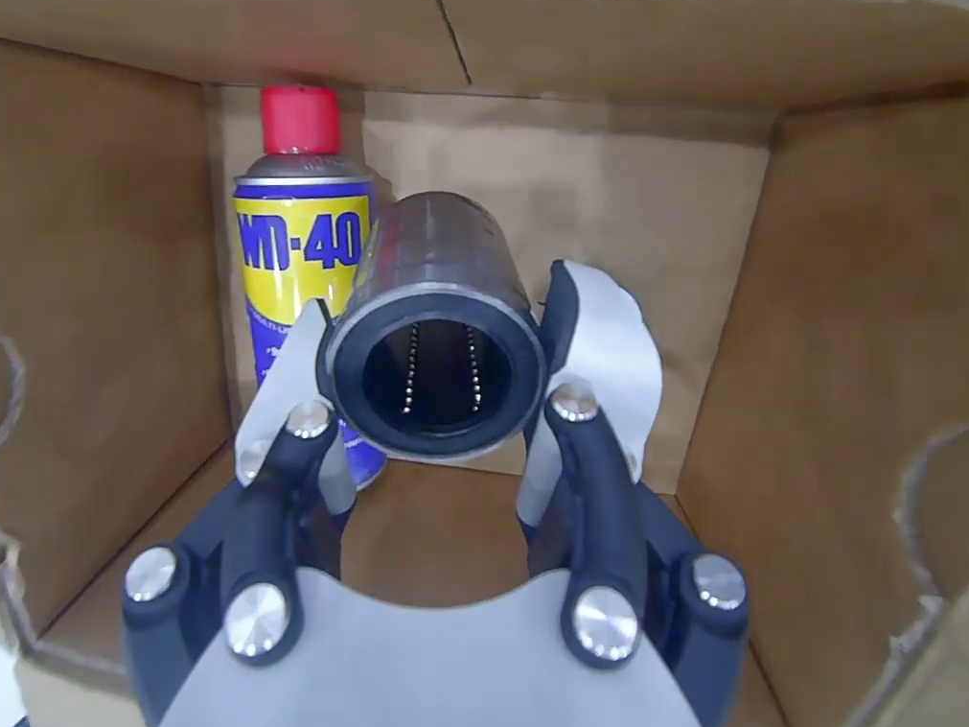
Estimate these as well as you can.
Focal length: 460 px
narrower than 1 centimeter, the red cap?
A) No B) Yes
A)
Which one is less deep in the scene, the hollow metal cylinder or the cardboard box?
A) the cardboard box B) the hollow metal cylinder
B)
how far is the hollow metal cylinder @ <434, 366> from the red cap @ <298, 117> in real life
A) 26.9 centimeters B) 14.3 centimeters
B)
